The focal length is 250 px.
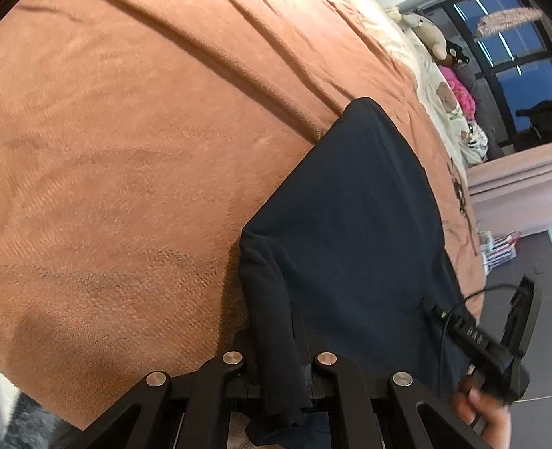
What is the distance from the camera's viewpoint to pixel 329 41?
1.051ft

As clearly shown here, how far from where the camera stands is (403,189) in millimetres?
241

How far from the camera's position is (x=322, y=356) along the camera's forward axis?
7.3 cm

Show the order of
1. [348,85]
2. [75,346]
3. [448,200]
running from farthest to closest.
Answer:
[448,200], [348,85], [75,346]

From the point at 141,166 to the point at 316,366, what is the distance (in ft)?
0.359

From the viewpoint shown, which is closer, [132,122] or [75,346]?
[75,346]

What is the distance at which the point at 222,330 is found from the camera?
105mm

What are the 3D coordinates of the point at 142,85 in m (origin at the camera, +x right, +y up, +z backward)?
(-0.074, 0.080, -0.108)

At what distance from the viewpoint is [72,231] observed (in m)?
0.073

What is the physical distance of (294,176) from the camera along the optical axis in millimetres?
154

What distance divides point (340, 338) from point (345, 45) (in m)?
0.480

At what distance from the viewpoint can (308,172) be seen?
16.1 centimetres

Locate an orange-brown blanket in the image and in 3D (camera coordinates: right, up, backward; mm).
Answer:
(115, 168), at (-71, 26, -91)

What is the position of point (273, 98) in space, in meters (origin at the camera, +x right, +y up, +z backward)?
(-0.002, 0.097, -0.172)

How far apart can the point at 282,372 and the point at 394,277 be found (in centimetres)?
17.3

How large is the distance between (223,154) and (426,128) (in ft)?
2.105

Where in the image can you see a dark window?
(515, 48)

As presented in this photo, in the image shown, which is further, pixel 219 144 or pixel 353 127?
pixel 353 127

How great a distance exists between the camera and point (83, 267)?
73 millimetres
